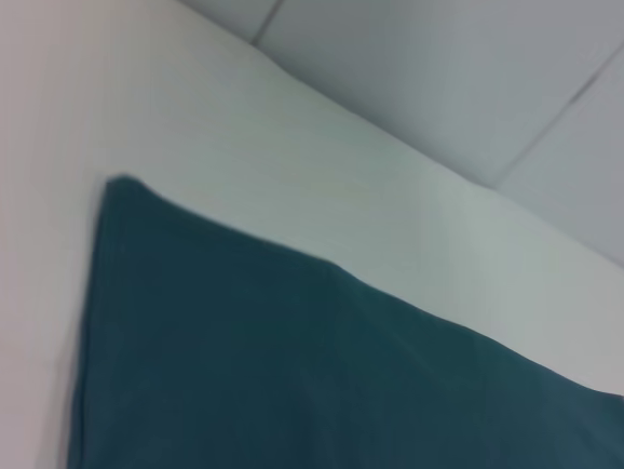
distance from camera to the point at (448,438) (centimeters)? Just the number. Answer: 43.9
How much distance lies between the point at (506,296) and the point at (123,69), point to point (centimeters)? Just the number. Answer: 43.1
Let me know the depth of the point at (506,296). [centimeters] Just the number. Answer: 68.2
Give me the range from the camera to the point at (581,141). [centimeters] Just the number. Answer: 89.7
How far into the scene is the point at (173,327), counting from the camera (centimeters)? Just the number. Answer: 35.9
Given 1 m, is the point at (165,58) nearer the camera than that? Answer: Yes.
